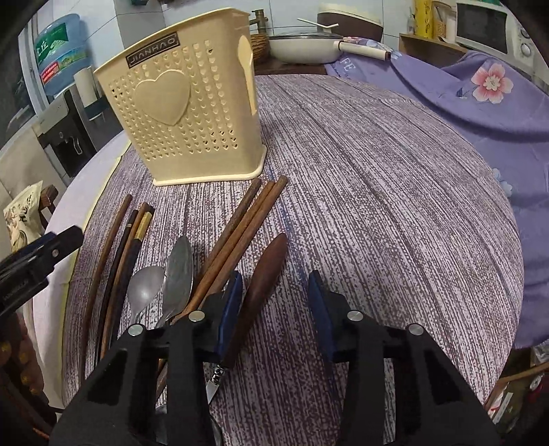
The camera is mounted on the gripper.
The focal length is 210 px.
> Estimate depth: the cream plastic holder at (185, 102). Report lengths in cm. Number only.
13.8
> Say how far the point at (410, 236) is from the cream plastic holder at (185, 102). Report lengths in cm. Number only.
20.4
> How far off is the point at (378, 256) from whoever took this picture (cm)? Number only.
13.1
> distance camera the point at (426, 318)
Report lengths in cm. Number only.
9.7
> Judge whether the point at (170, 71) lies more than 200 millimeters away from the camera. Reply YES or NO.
NO
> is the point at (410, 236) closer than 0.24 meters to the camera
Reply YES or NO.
YES
